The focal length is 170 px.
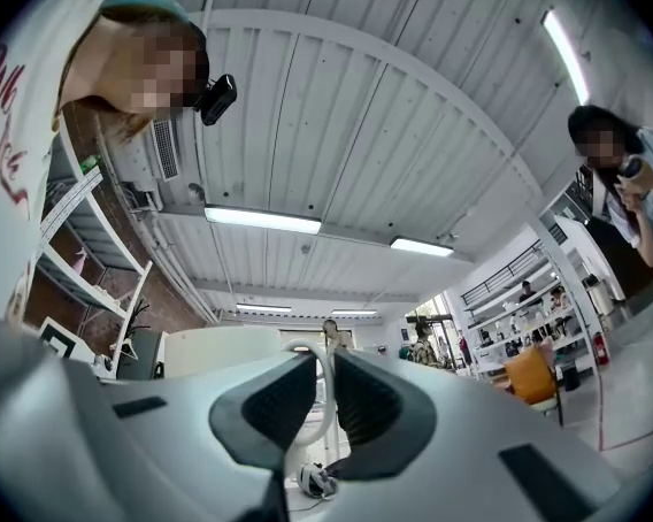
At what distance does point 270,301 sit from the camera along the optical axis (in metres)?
4.177

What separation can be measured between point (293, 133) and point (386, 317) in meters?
5.697

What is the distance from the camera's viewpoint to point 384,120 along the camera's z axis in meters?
1.330

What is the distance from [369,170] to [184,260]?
11.129 feet

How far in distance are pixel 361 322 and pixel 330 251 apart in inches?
143.28

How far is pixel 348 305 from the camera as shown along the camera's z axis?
4672mm

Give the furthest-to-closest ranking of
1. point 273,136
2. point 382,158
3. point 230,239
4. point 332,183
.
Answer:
point 230,239
point 332,183
point 382,158
point 273,136

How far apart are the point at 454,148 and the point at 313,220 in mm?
1821

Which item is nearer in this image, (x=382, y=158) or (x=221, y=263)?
(x=382, y=158)

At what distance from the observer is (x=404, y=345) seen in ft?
17.618

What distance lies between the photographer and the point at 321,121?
133.6 cm

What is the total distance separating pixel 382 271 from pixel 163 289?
420.4 cm

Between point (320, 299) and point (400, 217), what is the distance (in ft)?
8.079

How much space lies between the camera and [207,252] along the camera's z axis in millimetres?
2593

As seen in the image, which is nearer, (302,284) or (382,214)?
(382,214)

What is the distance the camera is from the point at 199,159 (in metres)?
1.278

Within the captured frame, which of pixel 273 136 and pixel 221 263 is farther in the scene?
pixel 221 263

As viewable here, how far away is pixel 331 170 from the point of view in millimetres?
1748

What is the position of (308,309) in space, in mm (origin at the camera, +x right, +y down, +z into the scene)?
(-503, 1388, 4786)

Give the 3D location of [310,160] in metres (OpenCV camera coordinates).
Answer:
(-0.156, -1.034, 1.636)

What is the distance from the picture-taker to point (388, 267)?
3.368 m

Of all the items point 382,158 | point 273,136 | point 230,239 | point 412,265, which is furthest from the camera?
point 412,265

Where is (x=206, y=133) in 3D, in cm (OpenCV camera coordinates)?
(-114.3, -122.9, 124.4)
